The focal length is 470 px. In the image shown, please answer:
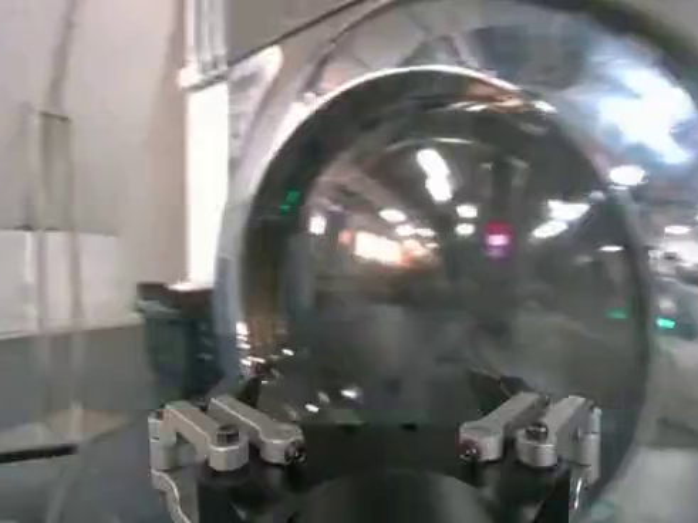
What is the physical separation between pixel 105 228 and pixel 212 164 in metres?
0.60

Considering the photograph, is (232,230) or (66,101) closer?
(232,230)

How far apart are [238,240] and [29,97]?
46.56 inches

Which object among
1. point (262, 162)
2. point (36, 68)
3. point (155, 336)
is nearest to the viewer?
point (262, 162)

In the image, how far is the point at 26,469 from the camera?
0.88 m

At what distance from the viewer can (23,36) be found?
4.422ft

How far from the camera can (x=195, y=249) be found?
7.621 feet

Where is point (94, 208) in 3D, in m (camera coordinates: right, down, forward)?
(-0.928, -0.194, 1.706)

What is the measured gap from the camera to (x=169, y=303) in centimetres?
177.2

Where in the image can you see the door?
[457, 269]

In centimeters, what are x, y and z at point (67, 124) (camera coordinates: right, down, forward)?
(-91.2, -44.3, 151.7)

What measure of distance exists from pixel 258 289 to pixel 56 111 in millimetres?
1241

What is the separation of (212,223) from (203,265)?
0.699ft

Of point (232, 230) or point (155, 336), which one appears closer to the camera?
point (232, 230)

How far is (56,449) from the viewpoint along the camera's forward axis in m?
0.91

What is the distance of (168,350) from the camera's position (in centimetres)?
180.8

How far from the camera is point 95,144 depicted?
1.64 m

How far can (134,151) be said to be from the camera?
5.870ft
